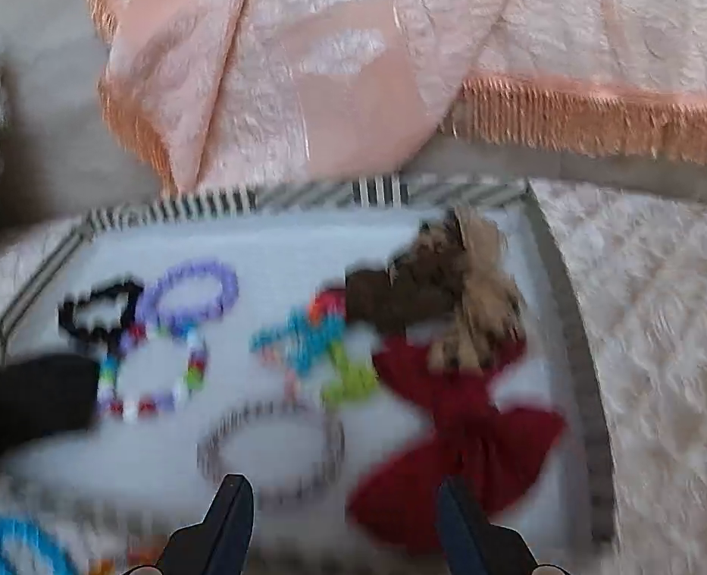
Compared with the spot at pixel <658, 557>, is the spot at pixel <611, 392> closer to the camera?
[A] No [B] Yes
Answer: A
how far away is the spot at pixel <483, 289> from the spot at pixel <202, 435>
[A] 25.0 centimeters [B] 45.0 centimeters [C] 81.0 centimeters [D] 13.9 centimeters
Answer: D
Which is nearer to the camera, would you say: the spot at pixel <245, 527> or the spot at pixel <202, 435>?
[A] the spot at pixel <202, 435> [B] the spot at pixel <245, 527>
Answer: B
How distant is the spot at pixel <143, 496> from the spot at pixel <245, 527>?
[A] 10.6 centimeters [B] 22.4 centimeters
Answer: A
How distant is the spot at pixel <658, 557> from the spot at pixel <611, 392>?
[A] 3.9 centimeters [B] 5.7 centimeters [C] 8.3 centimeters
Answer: C
